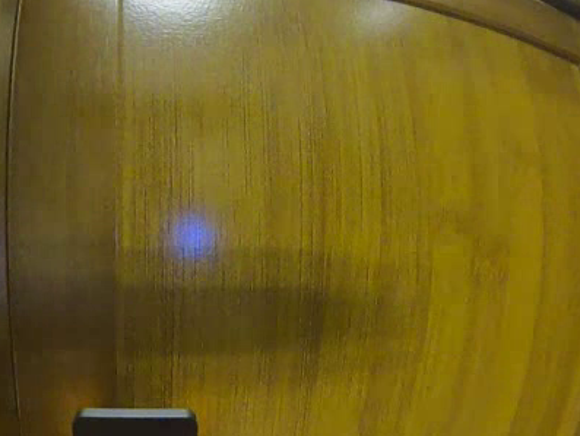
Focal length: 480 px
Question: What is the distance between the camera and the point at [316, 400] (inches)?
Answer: 6.7 inches

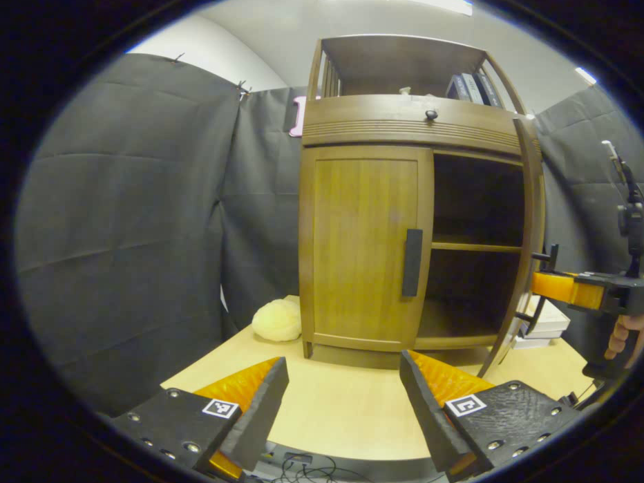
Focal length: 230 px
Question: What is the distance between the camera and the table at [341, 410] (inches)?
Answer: 6.7 inches

